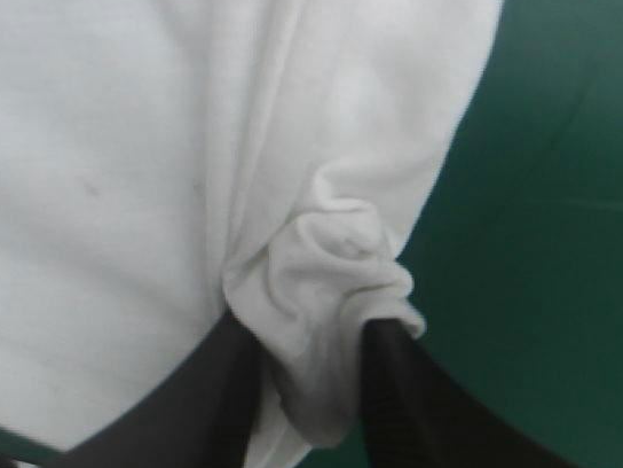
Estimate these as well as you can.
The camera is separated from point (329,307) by 4.3 in.
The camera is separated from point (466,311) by 5.0 in.
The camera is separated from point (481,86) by 3.8 in.
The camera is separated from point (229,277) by 4.4 in.
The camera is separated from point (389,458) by 3.7 in.
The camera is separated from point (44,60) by 3.9 in.
